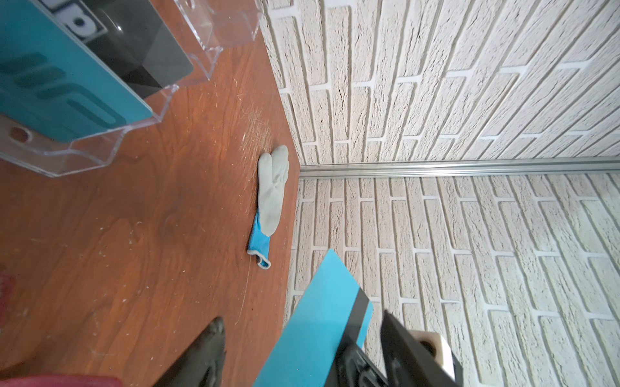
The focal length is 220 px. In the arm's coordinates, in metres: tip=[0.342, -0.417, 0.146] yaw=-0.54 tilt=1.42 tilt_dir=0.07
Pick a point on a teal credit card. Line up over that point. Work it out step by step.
Teal credit card: pixel (63, 94)
Where the gripper would land: (65, 310)
Offset right in the picture ~ -0.031 m
Offset up in the picture ~ 0.093 m
Picture right, in the arm's axes = (cos(yaw), sin(yaw)) = (cos(-0.54), sin(-0.54)) = (0.858, -0.514)
Picture up, in the arm's axes = (-sin(yaw), cos(yaw)) = (0.514, 0.858)
Move = offset right * picture right + offset up * picture up = -0.031 * (0.858, -0.514) + 0.093 * (0.514, 0.858) = (0.021, 0.096) m
Target = tip + move = (0.342, -0.417) + (0.021, 0.096) = (0.363, -0.321) m
Distance to move = sqrt(0.021**2 + 0.096**2) = 0.098 m
Lined up to begin with (within 0.02 m)? 0.098 >= 0.02, so no
